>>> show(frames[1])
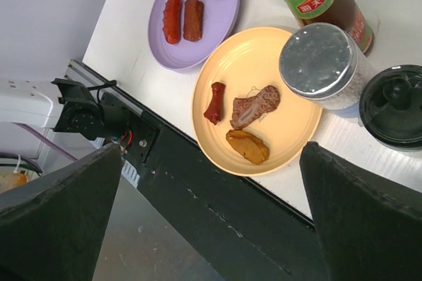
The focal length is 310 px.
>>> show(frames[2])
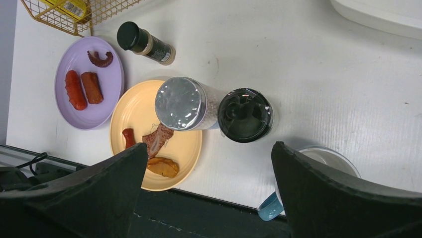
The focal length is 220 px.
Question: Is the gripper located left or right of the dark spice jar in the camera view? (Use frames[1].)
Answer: left

